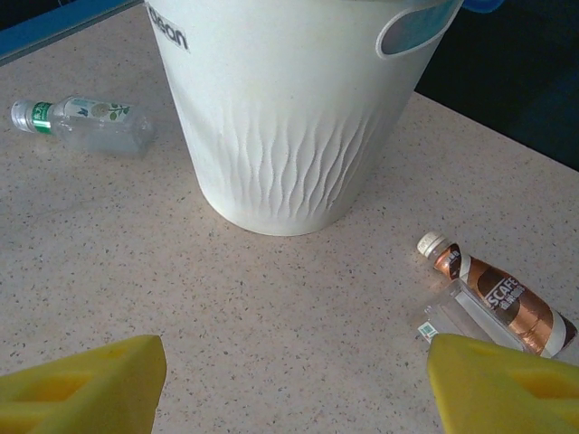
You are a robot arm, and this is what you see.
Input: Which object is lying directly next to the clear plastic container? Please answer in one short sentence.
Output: A brown bottle is lying directly next to the clear plastic container.
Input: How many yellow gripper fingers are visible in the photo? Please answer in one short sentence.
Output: There are two yellow gripper fingers visible.
Input: Planning a pinch grasp on the green-labelled bottle seen at 81,122: how wide is it? Give it in cm.
Output: Maybe 6.6cm.
Input: What is the Euclidean distance between the brown bottle seen at 498,304 and the green-labelled bottle seen at 81,122? Give it in cm.
Output: Roughly 50.7cm.
Input: Looking at this photo, what's the depth of the brown bottle seen at 498,304? Give it in cm.
Output: Roughly 34.5cm from the viewpoint.
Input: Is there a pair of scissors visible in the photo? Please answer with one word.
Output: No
